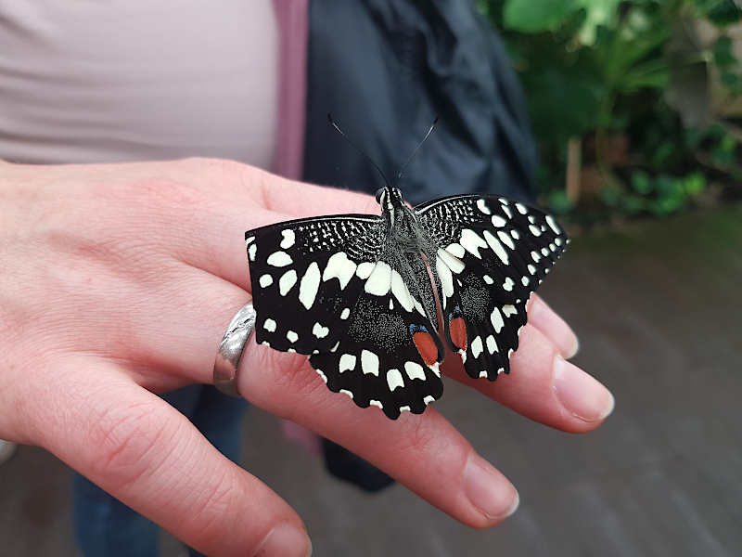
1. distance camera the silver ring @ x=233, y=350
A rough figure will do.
about 17 cm
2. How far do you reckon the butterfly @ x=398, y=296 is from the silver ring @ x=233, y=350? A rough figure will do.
about 4 cm
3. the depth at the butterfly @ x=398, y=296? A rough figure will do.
about 15 cm
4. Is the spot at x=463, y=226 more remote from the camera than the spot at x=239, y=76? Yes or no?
no
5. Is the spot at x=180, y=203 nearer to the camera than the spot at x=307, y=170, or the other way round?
the spot at x=180, y=203
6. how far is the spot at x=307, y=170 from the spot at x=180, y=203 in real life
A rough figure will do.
about 6 cm
